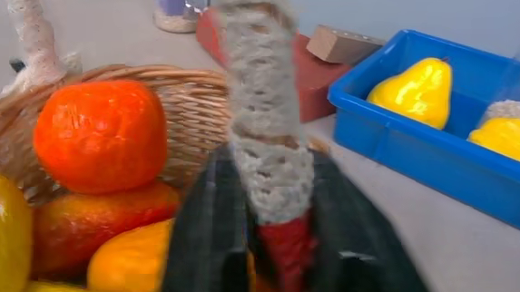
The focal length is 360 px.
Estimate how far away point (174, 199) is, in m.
0.215
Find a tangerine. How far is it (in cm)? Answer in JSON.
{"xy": [101, 130], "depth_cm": 16.9}
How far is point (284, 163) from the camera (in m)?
0.067
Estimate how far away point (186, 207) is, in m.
0.067
